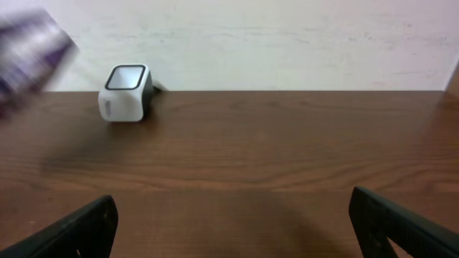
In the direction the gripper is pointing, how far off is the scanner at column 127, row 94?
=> 0.36 m forward.
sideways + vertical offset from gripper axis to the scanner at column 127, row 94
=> To line the gripper up with the scanner at column 127, row 94 in its own frame, it should move 0.20 m to the left and 0.06 m down.
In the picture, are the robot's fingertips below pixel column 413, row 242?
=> No.
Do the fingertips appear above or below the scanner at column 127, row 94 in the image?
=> The fingertips appear below the scanner at column 127, row 94 in the image.
